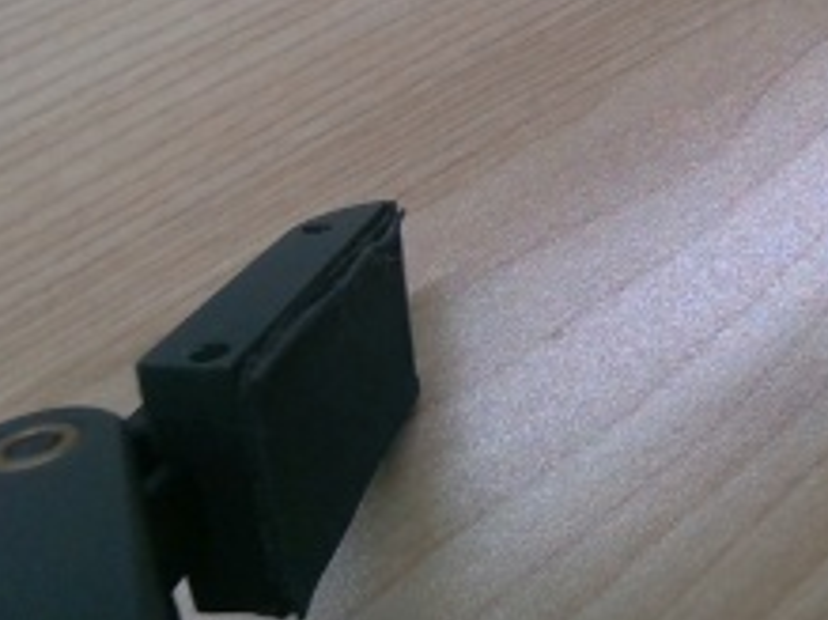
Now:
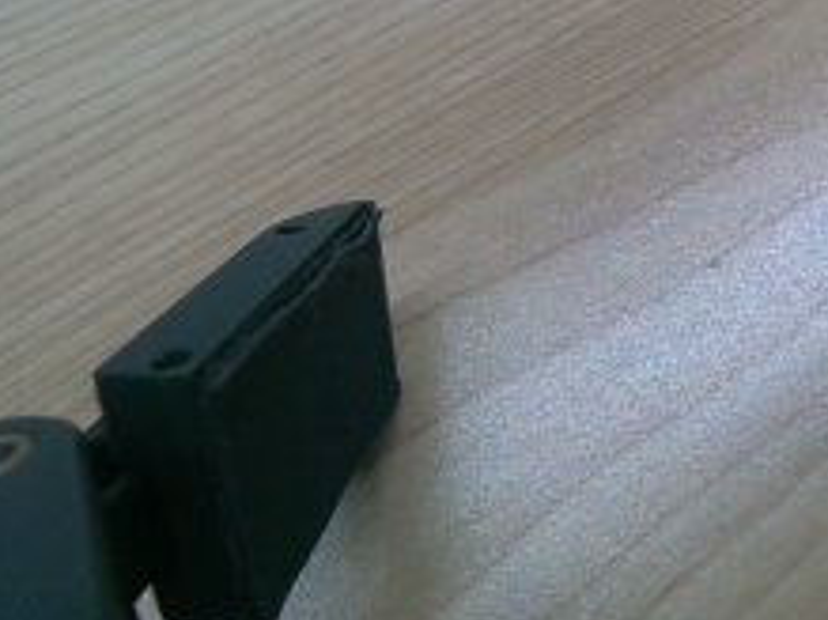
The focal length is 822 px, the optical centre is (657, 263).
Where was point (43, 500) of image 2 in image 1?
on the gripper
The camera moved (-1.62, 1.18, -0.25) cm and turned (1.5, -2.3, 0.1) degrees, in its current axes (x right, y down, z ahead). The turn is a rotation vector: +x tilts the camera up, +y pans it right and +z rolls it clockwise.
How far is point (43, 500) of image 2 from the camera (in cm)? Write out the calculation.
Match in image 1: it moves with the camera, so can't triangulate
Estimated depth ≈ 5.7 cm
